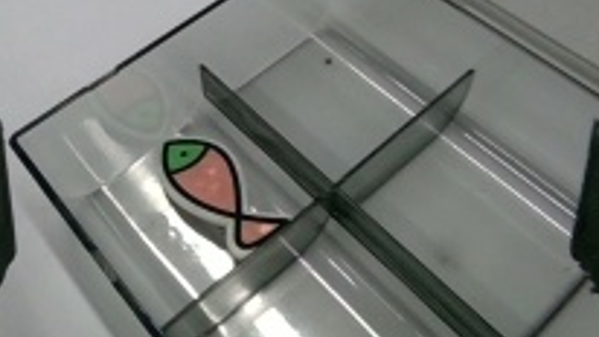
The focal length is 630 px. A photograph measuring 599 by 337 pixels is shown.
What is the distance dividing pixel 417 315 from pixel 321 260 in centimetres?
3.0

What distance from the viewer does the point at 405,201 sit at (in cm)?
19.9

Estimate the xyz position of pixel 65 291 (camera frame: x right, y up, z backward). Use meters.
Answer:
(-0.070, -0.037, -0.187)

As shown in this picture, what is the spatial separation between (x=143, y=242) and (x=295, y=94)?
0.072m

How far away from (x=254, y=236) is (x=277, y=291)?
0.059 feet

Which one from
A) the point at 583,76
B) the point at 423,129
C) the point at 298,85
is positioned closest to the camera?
the point at 583,76

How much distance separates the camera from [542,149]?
0.668ft

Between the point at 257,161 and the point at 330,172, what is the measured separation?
2.3 cm

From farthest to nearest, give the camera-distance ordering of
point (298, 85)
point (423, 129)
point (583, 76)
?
1. point (298, 85)
2. point (423, 129)
3. point (583, 76)

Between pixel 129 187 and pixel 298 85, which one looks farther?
pixel 298 85

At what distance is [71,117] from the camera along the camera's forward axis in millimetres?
169

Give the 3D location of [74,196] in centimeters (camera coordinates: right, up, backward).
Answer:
(-7.1, -0.9, -19.6)

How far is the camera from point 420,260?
0.591 feet

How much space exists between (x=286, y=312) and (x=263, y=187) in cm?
3.9

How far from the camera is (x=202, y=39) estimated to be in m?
0.188

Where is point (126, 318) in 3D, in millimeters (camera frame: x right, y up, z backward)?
(-50, -43, -183)

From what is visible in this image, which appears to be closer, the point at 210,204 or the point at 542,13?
the point at 210,204

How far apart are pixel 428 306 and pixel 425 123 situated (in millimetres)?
52

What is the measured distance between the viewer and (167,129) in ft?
0.675

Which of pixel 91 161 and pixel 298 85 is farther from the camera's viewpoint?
pixel 298 85

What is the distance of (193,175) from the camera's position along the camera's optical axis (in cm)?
20.1

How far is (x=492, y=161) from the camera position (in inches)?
8.09

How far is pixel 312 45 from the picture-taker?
231mm
